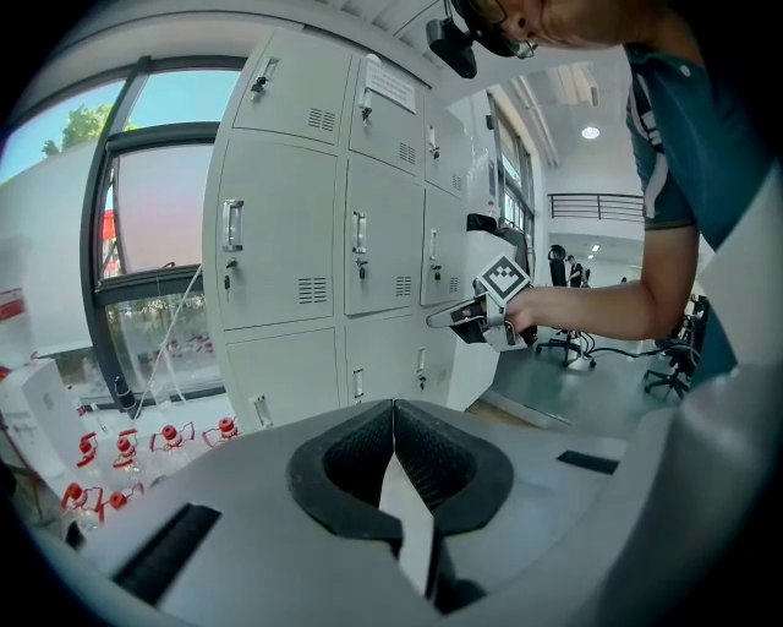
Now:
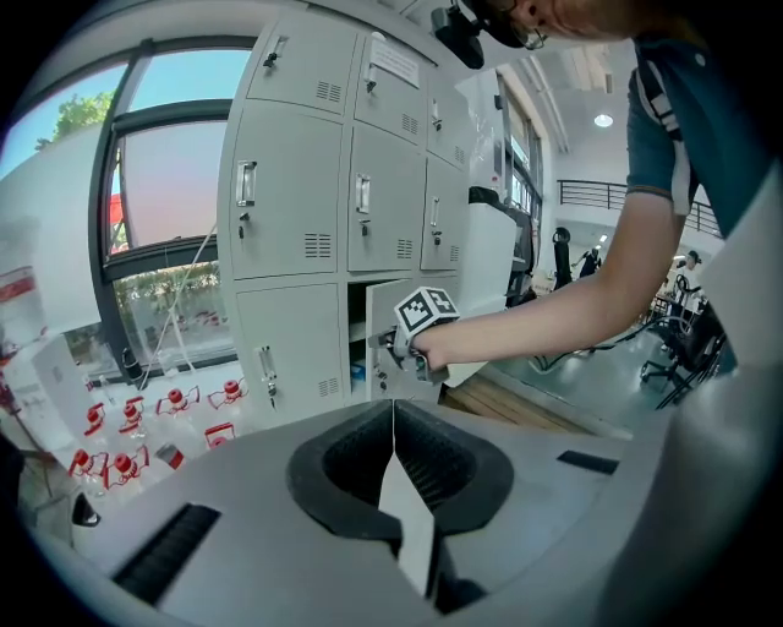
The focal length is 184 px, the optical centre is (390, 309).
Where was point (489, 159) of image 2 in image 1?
[484, 181]
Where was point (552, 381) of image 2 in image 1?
[553, 401]
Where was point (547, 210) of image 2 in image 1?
[539, 225]
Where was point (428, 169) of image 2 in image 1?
[426, 200]
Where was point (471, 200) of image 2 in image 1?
[469, 227]
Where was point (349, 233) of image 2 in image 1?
[345, 274]
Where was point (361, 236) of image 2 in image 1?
[358, 277]
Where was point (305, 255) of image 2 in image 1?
[299, 301]
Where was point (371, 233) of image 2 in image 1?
[368, 273]
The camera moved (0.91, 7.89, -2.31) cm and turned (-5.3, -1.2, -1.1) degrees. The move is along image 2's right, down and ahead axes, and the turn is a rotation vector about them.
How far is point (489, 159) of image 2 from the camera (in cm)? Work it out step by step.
In image 1: (484, 181)
Lens distortion: too large to triangulate
Depth: about 95.2 cm
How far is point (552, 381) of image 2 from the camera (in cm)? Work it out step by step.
In image 1: (553, 401)
Lens distortion: too large to triangulate
Depth: about 108.4 cm
